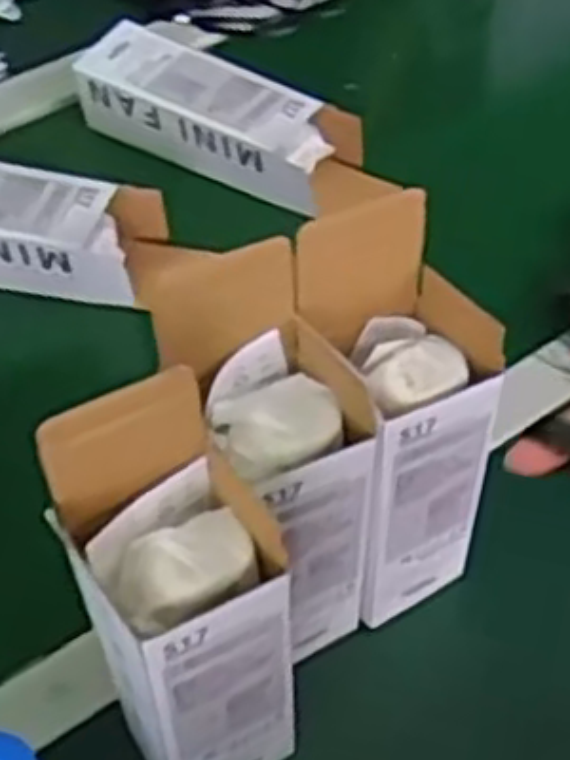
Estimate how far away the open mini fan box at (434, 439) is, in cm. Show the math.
Endpoints: (373, 199), (453, 583)
True size ≈ 18.8 cm
Size in the image = √((453 - 373)² + (583 - 199)²) = 392 px
Focal length ≈ 1230 px
Distance = focal length × true size / size in the image = 1230 × 18.8 / 392 = 59.0 cm
